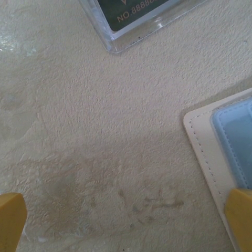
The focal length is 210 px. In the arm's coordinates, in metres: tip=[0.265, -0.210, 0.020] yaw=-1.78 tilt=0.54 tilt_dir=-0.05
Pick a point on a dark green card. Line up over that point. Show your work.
Dark green card: at (130, 12)
Spot straight below the gripper: (125, 195)
Gap right in the image: about 0.003 m
Gap up in the image: about 0.083 m
Image right, in the arm's axes = (cos(yaw), sin(yaw)) = (cos(-1.78), sin(-1.78)) = (-0.208, -0.978)
Image up, in the arm's axes = (-sin(yaw), cos(yaw)) = (0.978, -0.208)
Move = gap right * image right + gap up * image up = 0.003 * (-0.208, -0.978) + 0.083 * (0.978, -0.208) = (0.081, -0.020) m
Goal = tip + move = (0.265, -0.210) + (0.081, -0.020) = (0.346, -0.230) m
Length of the move = sqrt(0.081^2 + (-0.020)^2) = 0.083 m
Lined up before the move (within 0.02 m)? 0.083 >= 0.02, so no
